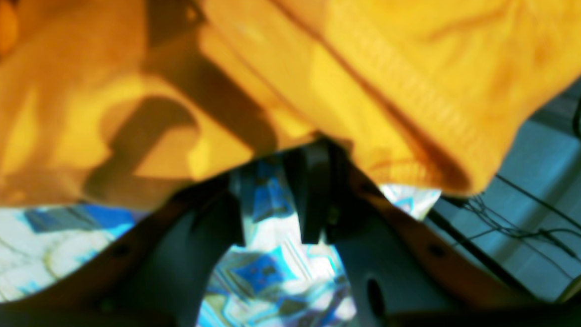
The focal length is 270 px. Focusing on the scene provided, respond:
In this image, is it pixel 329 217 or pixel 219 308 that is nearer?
pixel 329 217

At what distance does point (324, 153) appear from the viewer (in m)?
0.088

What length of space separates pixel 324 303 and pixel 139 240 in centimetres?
15.0

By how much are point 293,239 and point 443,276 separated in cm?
9.1

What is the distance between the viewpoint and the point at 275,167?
108 millimetres

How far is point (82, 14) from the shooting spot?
0.070 metres

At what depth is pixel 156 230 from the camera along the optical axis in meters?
0.066

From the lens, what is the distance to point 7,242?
0.100m

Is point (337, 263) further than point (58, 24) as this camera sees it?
Yes

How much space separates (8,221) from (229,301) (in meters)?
0.108

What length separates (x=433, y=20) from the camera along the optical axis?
0.103 meters

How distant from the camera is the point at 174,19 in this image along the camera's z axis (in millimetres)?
75

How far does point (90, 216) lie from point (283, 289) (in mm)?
108

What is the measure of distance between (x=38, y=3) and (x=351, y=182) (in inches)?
3.89

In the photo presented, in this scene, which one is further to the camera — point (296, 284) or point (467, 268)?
point (296, 284)

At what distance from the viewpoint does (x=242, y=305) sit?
0.159m

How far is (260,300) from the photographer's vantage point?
0.161m

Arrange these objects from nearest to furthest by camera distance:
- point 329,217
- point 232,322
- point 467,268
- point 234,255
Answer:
point 467,268 < point 329,217 < point 234,255 < point 232,322

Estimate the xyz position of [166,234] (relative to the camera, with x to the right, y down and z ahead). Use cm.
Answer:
(-3.0, 1.7, 6.5)

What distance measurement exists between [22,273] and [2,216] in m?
0.033

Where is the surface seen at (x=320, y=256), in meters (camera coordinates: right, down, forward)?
(0.017, 0.052, 0.152)

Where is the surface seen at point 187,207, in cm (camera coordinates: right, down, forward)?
(-2.9, 1.3, 7.7)

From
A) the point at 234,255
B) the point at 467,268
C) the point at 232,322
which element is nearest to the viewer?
the point at 467,268
